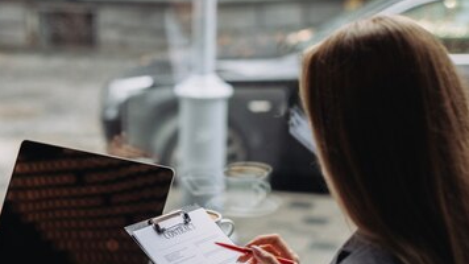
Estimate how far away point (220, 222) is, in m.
1.804
